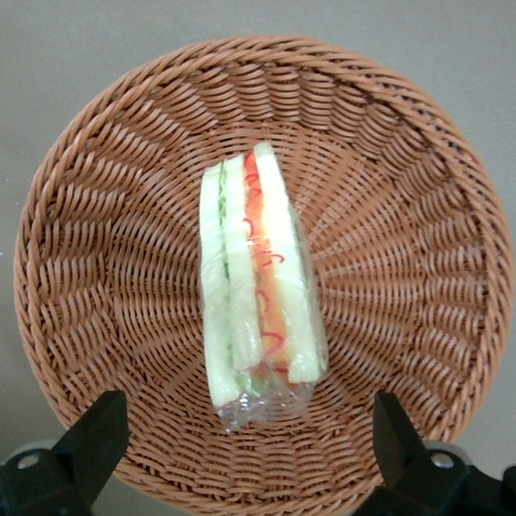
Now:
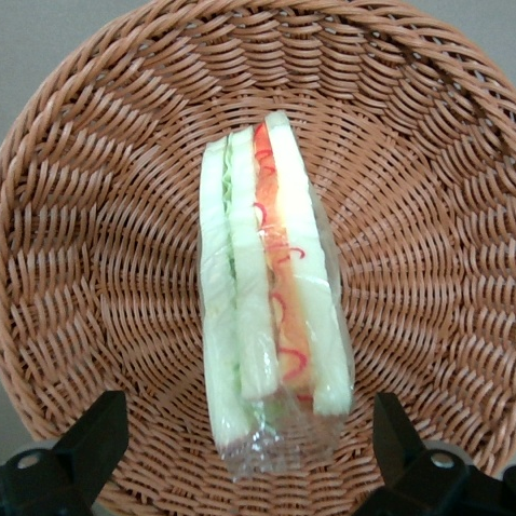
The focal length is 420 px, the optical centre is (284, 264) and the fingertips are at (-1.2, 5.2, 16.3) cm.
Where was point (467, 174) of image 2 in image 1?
[423, 192]
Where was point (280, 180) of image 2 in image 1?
[264, 200]
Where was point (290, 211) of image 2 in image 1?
[273, 224]
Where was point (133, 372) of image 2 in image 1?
[142, 364]
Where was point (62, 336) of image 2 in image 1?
[81, 331]
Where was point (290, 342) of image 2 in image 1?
[271, 326]
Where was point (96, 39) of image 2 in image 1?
[115, 86]
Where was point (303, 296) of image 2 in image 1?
[281, 291]
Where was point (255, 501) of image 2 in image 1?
[248, 474]
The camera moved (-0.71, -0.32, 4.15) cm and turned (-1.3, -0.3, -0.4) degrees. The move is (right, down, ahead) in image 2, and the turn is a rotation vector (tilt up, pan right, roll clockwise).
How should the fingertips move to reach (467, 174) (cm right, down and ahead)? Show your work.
Match in image 1: (423, 192)
Lens distortion: small
Corrected for the turn = (423, 192) rotated by (1.3, 0.3, 0.4) degrees = (427, 183)
Shift in x = 427 - 467 = -40 px
Pixels from centre = 427 - 284 = 143 px
Depth = (focal length · move right - pixels from centre · move ahead) / shift = (420 · (-0.71) - 143 · 4.15) / (-40) = (-298.2 - 593.45) / (-40) = -891.65 / (-40) = 22.3 cm
Right of the camera = (x - centre x) · depth / focal length = (467 - 284) · 22.3 / 420 = 9.7 cm
Down from the camera = (y - centre y) · depth / focal length = (174 - 264) · 22.3 / 420 = -4.8 cm
Offset = (right, down, depth) - fingertips = (9.7, -4.8, 22.3) - (-1.2, 5.2, 16.3) = (10.9, -10.0, 6.0) cm
Between the fingers? no
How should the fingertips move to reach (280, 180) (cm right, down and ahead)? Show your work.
Match in image 1: (264, 200)
Lens distortion: small
Corrected for the turn = (264, 200) rotated by (1.3, 0.3, 0.4) degrees = (267, 190)
Shift in x = 267 - 280 = -13 px
Pixels from centre = 267 - 284 = -17 px
Depth = (focal length · move right - pixels from centre · move ahead) / shift = (420 · (-0.71) - (-17) · 4.15) / (-13) = (-298.2 - (-70.55)) / (-13) = -227.65 / (-13) = 17.5 cm
Right of the camera = (x - centre x) · depth / focal length = (280 - 284) · 17.5 / 420 = -0.2 cm
Down from the camera = (y - centre y) · depth / focal length = (180 - 264) · 17.5 / 420 = -3.5 cm
Offset = (right, down, depth) - fingertips = (-0.2, -3.5, 17.5) - (-1.2, 5.2, 16.3) = (1.0, -8.7, 1.2) cm
Between the fingers? no
